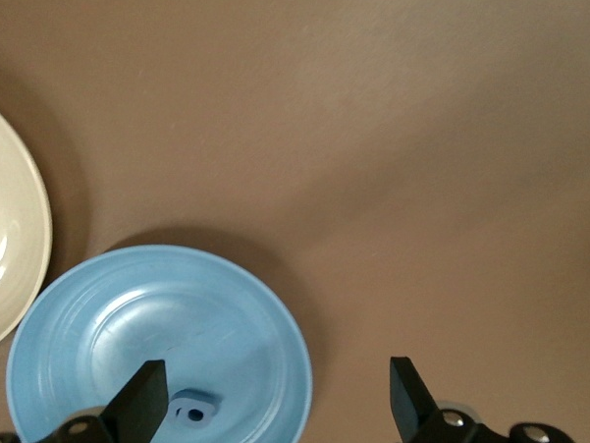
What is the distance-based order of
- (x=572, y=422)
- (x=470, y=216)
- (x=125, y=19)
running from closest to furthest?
(x=125, y=19) → (x=470, y=216) → (x=572, y=422)

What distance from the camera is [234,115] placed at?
0.832ft

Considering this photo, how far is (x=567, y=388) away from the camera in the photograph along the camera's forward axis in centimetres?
29.8

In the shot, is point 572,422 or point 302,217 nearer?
point 302,217

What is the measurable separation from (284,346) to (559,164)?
0.779 feet

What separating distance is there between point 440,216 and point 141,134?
0.213m

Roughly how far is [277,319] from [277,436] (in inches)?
3.56

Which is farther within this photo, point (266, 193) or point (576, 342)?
point (576, 342)

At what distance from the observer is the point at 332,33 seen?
0.818 ft

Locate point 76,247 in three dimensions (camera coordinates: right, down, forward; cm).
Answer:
(-15.0, 1.8, 26.1)

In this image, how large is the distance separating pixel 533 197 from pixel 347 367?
18.7cm

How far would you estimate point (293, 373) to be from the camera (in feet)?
0.872

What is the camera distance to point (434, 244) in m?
0.274

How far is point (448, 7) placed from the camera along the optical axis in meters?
0.250

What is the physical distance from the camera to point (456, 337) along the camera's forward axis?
0.939 feet

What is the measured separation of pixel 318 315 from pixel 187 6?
22.6 centimetres

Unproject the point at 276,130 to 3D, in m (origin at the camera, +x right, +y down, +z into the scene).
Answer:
(-0.012, -0.061, 0.256)

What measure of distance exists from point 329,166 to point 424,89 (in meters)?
0.083

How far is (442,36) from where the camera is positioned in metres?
0.253

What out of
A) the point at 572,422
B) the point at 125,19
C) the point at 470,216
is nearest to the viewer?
the point at 125,19

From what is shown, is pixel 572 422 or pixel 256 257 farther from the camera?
pixel 572 422

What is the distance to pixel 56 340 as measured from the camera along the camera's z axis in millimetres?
261

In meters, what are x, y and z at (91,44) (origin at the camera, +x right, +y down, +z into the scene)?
(-0.129, -0.112, 0.243)
